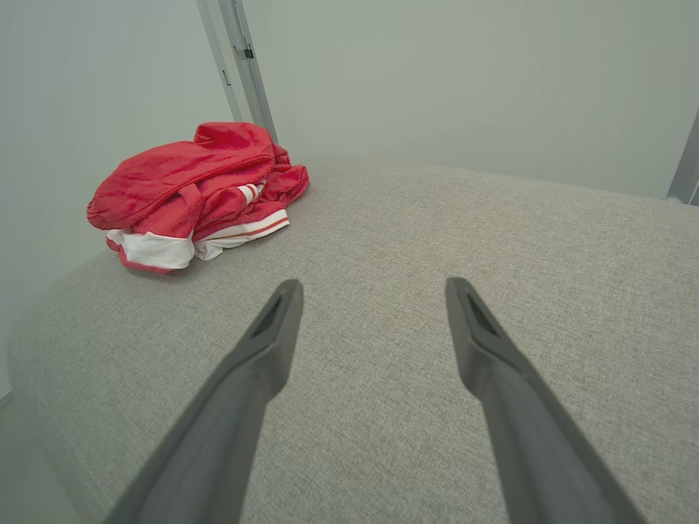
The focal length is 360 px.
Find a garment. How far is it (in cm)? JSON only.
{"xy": [197, 197], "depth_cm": 33.0}
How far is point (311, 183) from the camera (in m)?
0.488
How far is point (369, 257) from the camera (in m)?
0.322
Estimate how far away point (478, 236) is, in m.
0.325
